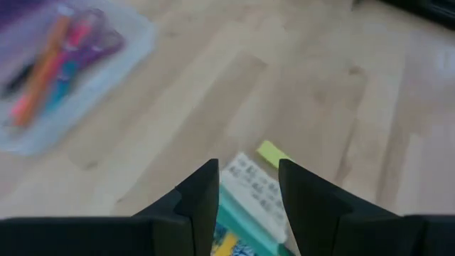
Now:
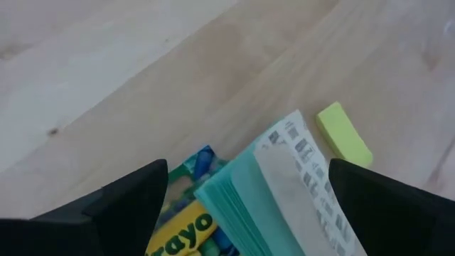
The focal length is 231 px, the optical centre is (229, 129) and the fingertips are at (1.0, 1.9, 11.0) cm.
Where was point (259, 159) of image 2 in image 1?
[227, 187]
